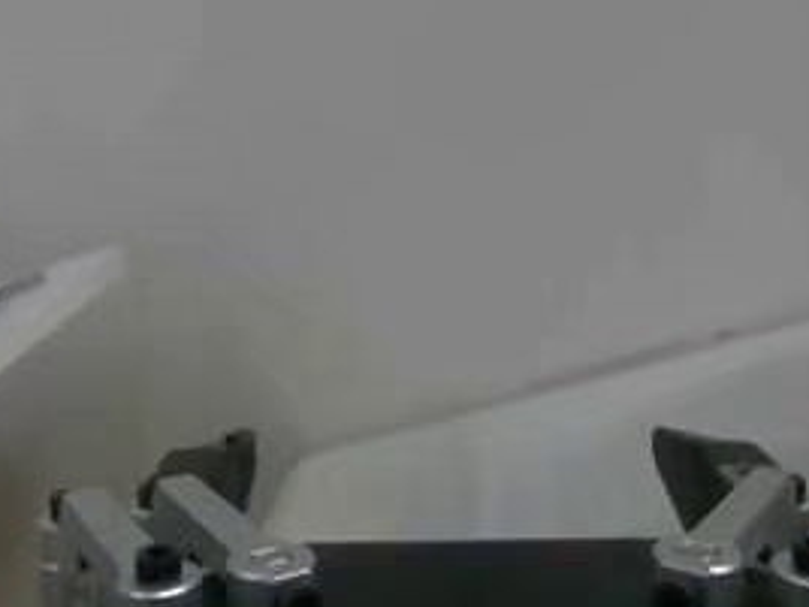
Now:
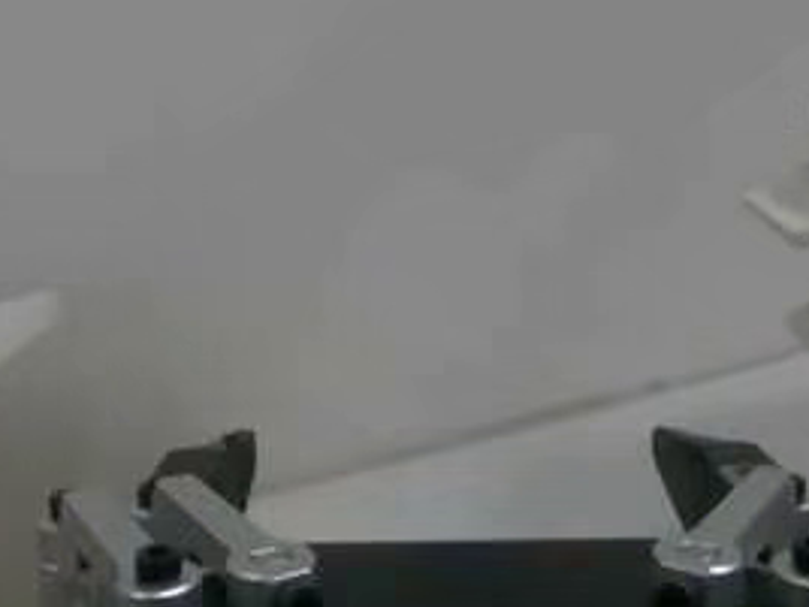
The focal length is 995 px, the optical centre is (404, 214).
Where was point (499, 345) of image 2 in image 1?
[564, 293]
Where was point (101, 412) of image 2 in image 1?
[167, 366]
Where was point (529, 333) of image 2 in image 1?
[594, 281]
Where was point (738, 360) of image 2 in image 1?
out of view
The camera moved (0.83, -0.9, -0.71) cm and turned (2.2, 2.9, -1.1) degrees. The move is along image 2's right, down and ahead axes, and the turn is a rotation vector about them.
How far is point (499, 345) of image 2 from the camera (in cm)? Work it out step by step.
Match in image 1: (564, 293)
Lens distortion: small
With the camera's turn undone = (564, 293) rotated by (-2.2, -2.9, 1.1) degrees = (511, 333)
Disparity in x = 511 - 499 = 12 px
Pixels from centre = 511 - 404 = 107 px
Depth = (focal length * move right - pixels from centre * move ahead) / disparity = (995 * 0.83 - 107 * (-0.71)) / 12 = (825.85 - (-75.97)) / 12 = 901.82 / 12 = 75.2 cm
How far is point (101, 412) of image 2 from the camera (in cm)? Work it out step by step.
Match in image 1: (167, 366)
Lens distortion: small
With the camera's turn undone = (167, 366) rotated by (-2.2, -2.9, 1.1) degrees = (108, 403)
Disparity in y = 403 - 412 = -9 px, too small to triangulate
Depth by eye ~ 77.1 cm
